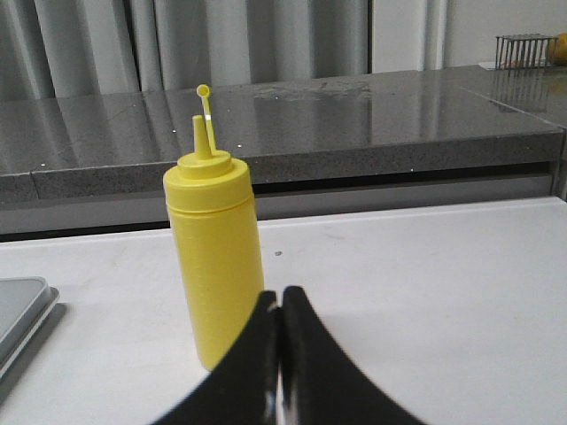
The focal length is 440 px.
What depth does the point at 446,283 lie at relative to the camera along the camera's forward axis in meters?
0.434

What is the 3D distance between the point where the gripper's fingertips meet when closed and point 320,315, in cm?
30.2

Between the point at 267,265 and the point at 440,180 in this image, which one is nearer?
the point at 267,265

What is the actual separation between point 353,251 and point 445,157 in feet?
0.614

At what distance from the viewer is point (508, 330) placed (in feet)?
1.208

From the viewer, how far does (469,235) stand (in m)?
0.514

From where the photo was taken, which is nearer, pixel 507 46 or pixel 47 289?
pixel 47 289

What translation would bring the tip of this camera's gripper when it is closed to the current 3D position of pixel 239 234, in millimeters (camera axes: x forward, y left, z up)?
(189, 32, 10)

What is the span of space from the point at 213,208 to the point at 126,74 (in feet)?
3.034

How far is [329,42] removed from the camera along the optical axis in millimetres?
1113

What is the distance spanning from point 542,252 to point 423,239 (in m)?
0.120

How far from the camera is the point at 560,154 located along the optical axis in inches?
22.44

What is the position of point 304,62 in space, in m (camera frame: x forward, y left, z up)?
(1.114, -0.060, 0.356)

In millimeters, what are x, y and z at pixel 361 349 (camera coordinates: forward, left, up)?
(364, -67, -122)

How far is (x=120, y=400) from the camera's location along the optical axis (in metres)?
0.336

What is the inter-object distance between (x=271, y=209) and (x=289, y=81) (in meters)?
0.569

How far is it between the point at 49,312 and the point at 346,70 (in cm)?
92.1

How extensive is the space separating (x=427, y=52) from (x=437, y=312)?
2.825 feet

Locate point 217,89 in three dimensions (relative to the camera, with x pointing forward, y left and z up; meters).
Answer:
(1.045, 0.151, 0.269)

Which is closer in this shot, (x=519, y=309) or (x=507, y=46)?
(x=519, y=309)

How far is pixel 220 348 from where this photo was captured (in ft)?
1.107

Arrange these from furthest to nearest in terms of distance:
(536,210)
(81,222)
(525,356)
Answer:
(81,222)
(536,210)
(525,356)

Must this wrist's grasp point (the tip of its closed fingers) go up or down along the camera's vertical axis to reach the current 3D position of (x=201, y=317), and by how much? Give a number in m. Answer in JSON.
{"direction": "down", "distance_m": 0.055}

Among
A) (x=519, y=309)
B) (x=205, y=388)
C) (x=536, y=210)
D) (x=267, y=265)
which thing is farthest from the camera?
(x=536, y=210)

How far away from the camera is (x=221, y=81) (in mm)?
1157

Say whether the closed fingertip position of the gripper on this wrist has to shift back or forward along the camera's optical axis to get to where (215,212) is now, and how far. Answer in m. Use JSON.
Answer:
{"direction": "forward", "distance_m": 0.176}

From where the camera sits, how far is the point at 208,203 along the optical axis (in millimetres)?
289
